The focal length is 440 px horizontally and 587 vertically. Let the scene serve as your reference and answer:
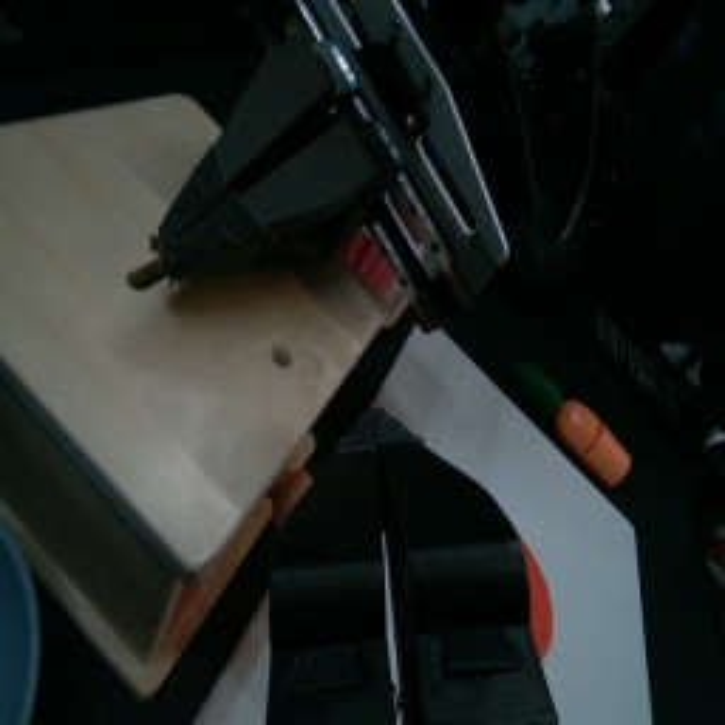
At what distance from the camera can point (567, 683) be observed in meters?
0.285

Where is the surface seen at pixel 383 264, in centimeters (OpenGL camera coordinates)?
(1.2, 4.1, -24.4)

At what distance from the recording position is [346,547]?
0.081 metres

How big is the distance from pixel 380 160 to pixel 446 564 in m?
0.172

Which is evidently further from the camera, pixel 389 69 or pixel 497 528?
pixel 389 69

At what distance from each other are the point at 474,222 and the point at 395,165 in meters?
0.047

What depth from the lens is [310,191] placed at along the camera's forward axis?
0.183 metres

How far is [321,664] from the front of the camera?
0.233 feet

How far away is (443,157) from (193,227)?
12.9 cm

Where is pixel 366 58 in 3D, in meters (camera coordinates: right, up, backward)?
(0.002, 0.115, -0.221)

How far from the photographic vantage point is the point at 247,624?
7.1 cm

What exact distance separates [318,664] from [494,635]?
0.029 metres

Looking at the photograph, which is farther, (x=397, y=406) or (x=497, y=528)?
(x=397, y=406)

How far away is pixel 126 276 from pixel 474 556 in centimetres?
15.2

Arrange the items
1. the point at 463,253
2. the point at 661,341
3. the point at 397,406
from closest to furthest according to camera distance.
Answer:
1. the point at 463,253
2. the point at 397,406
3. the point at 661,341

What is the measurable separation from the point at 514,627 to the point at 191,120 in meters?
0.240

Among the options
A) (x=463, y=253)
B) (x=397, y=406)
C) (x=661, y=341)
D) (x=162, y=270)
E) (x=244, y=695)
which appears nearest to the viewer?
(x=244, y=695)

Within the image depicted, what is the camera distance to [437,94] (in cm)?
21.8

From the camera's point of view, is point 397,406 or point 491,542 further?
point 397,406

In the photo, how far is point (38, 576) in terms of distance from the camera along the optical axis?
0.641 feet

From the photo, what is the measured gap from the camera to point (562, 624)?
310 millimetres

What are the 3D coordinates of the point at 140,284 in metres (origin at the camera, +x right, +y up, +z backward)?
(-0.084, 0.022, -0.166)

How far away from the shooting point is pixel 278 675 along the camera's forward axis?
71 mm
